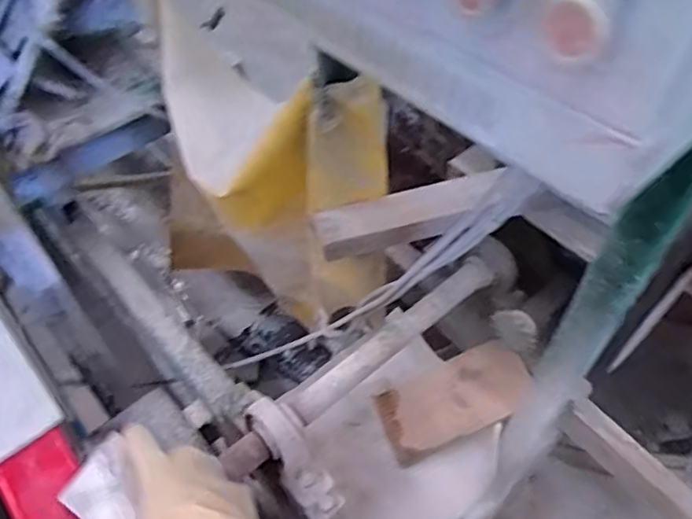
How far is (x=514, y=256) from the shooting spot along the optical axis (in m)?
0.886

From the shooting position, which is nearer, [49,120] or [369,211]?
[369,211]

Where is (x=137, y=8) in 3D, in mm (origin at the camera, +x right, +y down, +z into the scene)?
(-389, -468, 1093)

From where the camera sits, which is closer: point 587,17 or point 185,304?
point 587,17

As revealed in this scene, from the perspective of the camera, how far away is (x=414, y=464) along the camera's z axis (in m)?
0.916

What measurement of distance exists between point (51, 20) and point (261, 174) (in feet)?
1.236

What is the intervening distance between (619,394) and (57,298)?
1372 millimetres

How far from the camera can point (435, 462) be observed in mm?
913

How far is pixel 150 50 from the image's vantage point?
1195mm

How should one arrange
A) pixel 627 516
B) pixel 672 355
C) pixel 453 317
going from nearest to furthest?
pixel 453 317
pixel 627 516
pixel 672 355

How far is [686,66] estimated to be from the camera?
234 mm

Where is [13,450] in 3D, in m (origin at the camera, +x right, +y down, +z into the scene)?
(-0.329, 0.189, 0.581)

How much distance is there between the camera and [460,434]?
91.7cm

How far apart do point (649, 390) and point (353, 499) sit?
39.02 inches

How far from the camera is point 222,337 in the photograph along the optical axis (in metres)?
1.535

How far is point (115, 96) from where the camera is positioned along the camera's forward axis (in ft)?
3.375

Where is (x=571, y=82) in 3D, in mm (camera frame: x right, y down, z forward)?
(100, -78, 260)

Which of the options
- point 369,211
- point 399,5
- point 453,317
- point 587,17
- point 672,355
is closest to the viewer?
point 587,17

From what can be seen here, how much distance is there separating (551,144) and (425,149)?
0.969m

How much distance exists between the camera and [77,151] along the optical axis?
1032mm

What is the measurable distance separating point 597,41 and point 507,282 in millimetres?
705

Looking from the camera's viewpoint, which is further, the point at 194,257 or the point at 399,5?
the point at 194,257

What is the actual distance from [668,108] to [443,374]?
0.771 m
